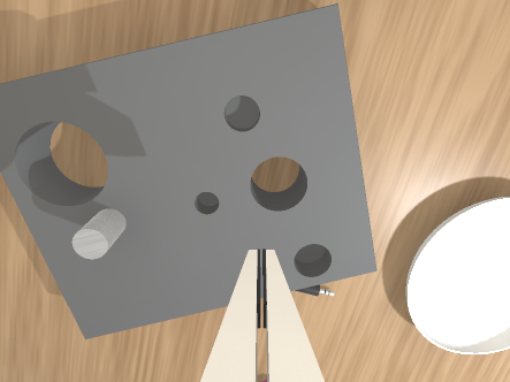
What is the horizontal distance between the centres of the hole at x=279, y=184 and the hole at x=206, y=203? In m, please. 0.046
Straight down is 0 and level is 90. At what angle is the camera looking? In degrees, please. 21
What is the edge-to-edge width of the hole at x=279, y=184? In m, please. 0.036
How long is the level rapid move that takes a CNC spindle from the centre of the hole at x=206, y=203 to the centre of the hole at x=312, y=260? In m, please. 0.081
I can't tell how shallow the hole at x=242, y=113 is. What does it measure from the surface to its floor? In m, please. 0.011
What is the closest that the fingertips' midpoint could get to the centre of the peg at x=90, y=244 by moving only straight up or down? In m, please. 0.091
